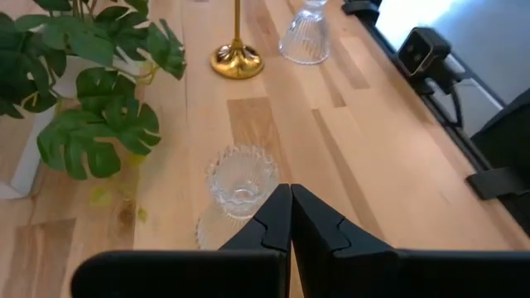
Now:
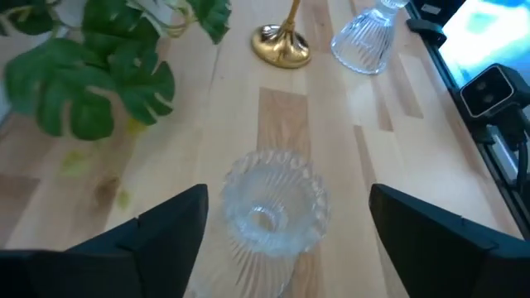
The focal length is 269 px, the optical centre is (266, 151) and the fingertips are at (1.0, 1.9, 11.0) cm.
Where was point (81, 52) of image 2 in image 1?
[82, 115]
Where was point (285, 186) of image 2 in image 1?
[249, 166]
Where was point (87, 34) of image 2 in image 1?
[82, 100]
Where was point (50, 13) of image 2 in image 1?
[51, 93]
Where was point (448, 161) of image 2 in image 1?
[398, 117]
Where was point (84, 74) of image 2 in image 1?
[89, 130]
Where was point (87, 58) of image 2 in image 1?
[88, 118]
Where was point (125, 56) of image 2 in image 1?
[114, 108]
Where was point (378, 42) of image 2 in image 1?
[315, 35]
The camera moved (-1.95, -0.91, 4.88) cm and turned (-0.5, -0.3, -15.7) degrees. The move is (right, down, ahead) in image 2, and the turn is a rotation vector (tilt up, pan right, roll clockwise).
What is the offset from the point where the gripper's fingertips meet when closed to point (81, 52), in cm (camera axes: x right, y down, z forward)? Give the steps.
Match in image 1: (82, 115)
Lens distortion: small
Without the rotation = (82, 115) rotated by (0.5, 0.3, 15.7) degrees = (101, 65)
Disparity in x = 101 - 81 = 20 px
Pixels from centre = 101 - 266 = -165 px
Depth = (focal length * move right - pixels from centre * move ahead) / disparity = (269 * (-1.95) - (-165) * 4.88) / 20 = (-524.55 - (-805.2)) / 20 = 280.65 / 20 = 14.0 cm
Right of the camera: about -9.8 cm
Down from the camera: about -5.2 cm
Offset = (right, down, depth) - fingertips = (-9.8, -5.2, 14.0) - (1.0, 1.9, 11.0) = (-10.8, -7.1, 3.0) cm
Between the fingers? no
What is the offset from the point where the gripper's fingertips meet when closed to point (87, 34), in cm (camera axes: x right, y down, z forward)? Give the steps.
Match in image 1: (82, 100)
Lens distortion: small
Without the rotation = (82, 100) rotated by (0.5, 0.3, 15.7) degrees = (105, 50)
Disparity in x = 105 - 87 = 18 px
Pixels from centre = 105 - 266 = -161 px
Depth = (focal length * move right - pixels from centre * move ahead) / disparity = (269 * (-1.95) - (-161) * 4.88) / 18 = (-524.55 - (-785.68)) / 18 = 261.13 / 18 = 14.5 cm
Right of the camera: about -9.8 cm
Down from the camera: about -6.4 cm
Offset = (right, down, depth) - fingertips = (-9.8, -6.4, 14.5) - (1.0, 1.9, 11.0) = (-10.8, -8.3, 3.5) cm
Between the fingers? no
